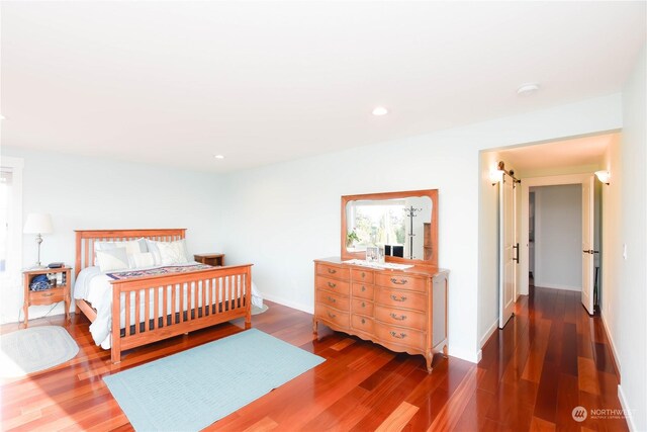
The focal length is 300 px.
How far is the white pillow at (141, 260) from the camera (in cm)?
450.8
